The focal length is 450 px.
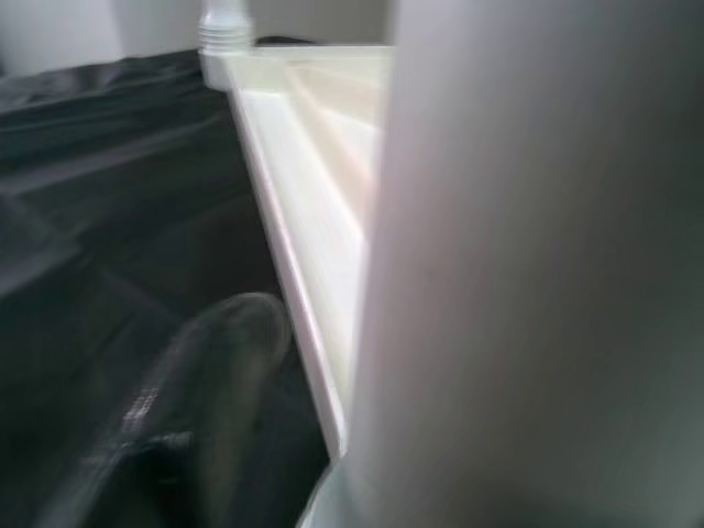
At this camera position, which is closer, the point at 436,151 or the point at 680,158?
the point at 680,158

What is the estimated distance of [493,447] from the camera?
4.1 centimetres

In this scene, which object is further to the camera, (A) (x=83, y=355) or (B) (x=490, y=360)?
(A) (x=83, y=355)

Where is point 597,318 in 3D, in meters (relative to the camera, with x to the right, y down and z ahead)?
(0.018, 0.004, 0.033)

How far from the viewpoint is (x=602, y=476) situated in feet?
0.141

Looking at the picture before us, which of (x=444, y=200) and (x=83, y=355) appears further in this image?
(x=83, y=355)

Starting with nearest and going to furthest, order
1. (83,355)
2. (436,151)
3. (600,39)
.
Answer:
(600,39) → (436,151) → (83,355)

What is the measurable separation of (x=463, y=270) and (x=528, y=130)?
1.1cm

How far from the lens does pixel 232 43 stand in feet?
1.376

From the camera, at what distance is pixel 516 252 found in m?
0.032

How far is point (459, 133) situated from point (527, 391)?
0.076 feet

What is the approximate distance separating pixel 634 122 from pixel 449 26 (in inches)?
1.92

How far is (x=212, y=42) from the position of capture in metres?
0.425

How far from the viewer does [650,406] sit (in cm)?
3.9

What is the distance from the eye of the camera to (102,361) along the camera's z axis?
17.4cm

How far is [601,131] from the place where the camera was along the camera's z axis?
2.8cm

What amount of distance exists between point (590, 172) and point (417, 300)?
0.017m

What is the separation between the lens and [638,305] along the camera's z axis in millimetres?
32

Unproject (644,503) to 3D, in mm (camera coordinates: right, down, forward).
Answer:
(29, 25, 45)

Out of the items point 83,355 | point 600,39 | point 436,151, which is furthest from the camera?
point 83,355

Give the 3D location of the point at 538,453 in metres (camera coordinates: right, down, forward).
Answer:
(0.017, 0.018, 0.041)
